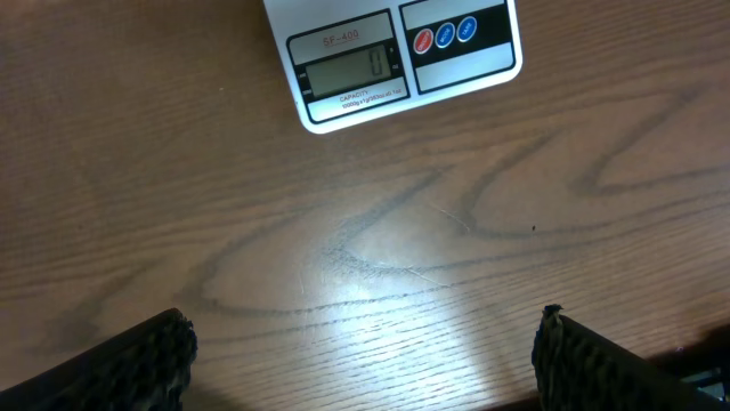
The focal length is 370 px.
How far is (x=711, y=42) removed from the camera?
0.26 meters

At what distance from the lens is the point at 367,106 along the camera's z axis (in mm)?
242

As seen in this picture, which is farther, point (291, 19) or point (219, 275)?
point (219, 275)

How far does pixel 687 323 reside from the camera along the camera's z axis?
0.29 m

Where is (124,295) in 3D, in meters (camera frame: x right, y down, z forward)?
(-0.178, 0.065, 0.270)

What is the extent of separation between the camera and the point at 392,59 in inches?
9.28

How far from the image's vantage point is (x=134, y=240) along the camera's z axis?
0.26 m

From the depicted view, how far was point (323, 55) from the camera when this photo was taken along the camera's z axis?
232mm

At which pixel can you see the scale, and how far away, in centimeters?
(394, 57), 23.5 centimeters

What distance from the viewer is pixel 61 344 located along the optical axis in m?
0.27

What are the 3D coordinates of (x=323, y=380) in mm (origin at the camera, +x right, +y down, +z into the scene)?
(-34, 135, 286)

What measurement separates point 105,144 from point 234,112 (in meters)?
0.09

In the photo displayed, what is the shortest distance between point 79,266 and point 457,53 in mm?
304

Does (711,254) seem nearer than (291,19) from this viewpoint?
No

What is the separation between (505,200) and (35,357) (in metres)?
0.37

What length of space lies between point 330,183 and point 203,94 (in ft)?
0.34

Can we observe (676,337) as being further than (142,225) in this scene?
Yes

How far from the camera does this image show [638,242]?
11.03 inches
